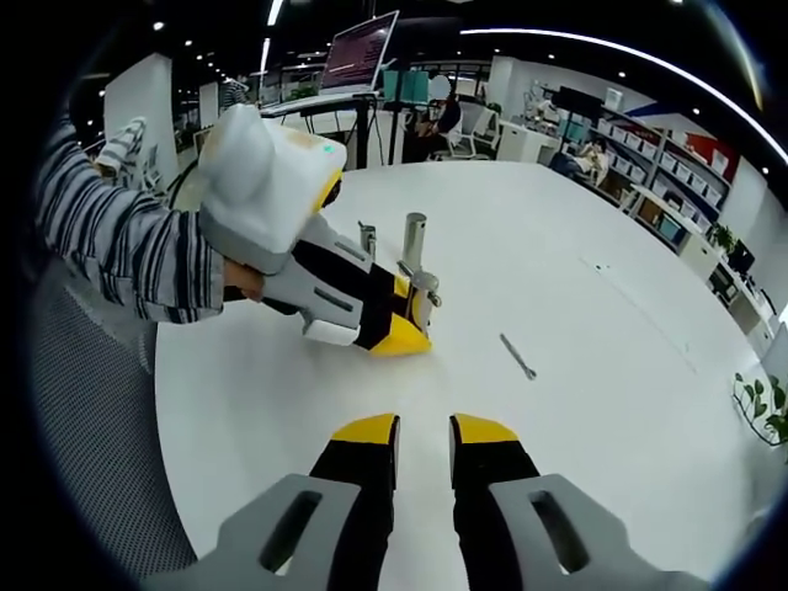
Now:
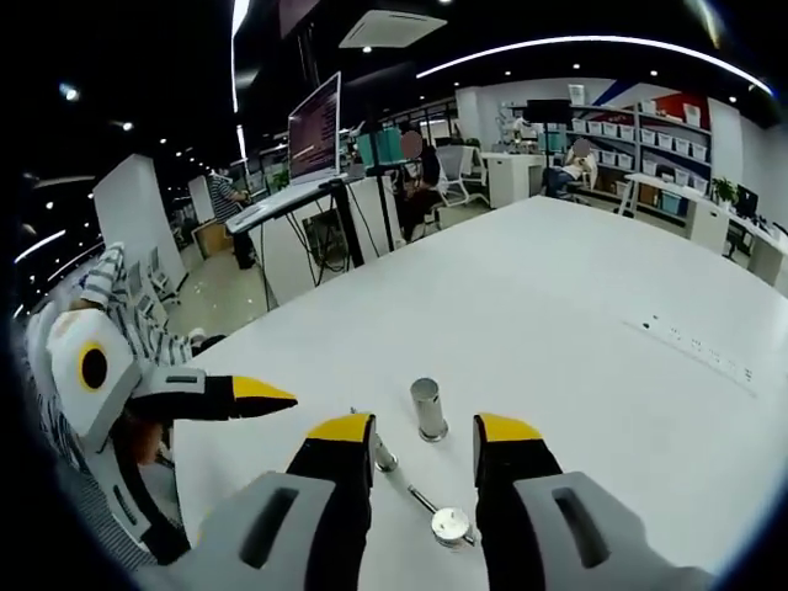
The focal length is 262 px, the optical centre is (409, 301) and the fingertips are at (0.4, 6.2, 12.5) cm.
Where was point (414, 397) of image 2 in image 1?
[408, 221]
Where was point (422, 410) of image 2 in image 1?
[411, 236]
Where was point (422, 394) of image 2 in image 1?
[415, 219]
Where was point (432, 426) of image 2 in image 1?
[411, 265]
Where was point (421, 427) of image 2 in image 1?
[401, 262]
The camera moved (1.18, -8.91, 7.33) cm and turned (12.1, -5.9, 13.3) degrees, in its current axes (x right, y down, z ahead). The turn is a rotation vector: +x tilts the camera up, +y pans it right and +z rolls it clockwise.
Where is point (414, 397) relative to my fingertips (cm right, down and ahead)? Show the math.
Match in image 1: (408, 221)
Lens distortion: too large to triangulate
Depth ≈ 16.8 cm
Right of the camera ≈ 0.3 cm
Down from the camera ≈ 6.5 cm
Offset = (right, down, depth) - fingertips = (0.3, 6.5, 16.8) - (0.4, 6.2, 12.5) = (-0.1, 0.3, 4.3) cm
Between the fingers? no
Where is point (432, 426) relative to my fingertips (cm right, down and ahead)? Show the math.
Match in image 1: (411, 265)
Lens distortion: too large to triangulate
Depth ≈ 18.7 cm
Right of the camera ≈ 1.8 cm
Down from the camera ≈ 9.8 cm
Offset = (right, down, depth) - fingertips = (1.8, 9.8, 18.7) - (0.4, 6.2, 12.5) = (1.4, 3.6, 6.2) cm
Between the fingers? no
